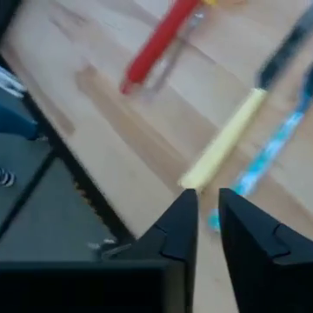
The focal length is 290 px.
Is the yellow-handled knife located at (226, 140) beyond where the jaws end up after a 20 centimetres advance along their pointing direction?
no
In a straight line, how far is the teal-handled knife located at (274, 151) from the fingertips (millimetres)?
144 millimetres
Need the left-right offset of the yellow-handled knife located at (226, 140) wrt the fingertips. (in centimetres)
right by 2.6 centimetres
